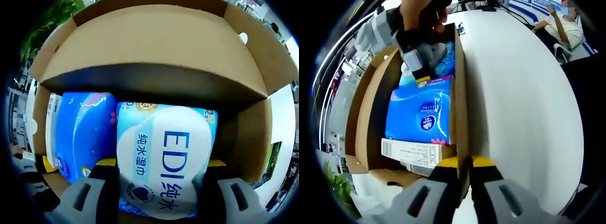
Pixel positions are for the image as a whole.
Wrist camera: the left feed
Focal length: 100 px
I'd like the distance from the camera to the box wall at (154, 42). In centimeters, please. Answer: About 4.8 centimeters.
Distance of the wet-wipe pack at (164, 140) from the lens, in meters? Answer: About 0.066 meters.
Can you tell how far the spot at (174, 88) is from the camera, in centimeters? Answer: About 6.3 centimeters.
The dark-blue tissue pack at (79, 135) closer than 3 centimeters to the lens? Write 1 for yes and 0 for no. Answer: 0
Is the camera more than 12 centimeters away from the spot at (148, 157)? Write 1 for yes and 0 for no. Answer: 0
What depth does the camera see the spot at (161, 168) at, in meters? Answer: About 0.064 meters.
